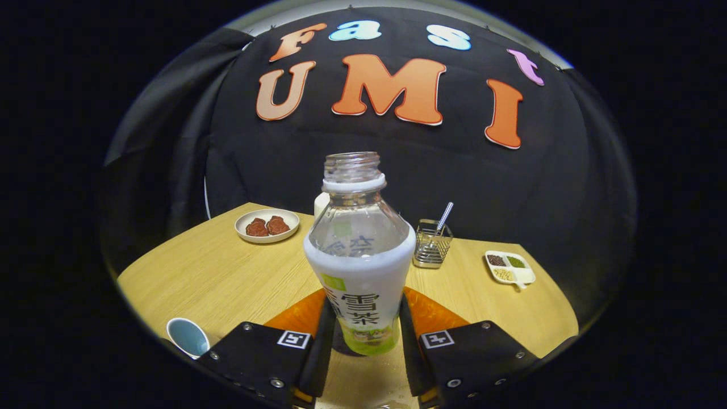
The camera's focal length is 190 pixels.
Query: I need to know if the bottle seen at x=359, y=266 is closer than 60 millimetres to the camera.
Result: no
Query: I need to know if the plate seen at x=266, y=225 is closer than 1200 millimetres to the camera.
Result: yes
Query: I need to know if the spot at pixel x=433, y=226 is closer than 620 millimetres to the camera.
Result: yes
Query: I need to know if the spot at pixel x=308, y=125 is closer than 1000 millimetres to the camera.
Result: yes
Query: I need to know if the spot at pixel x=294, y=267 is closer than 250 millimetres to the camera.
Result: no
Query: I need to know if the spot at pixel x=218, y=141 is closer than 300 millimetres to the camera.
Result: no
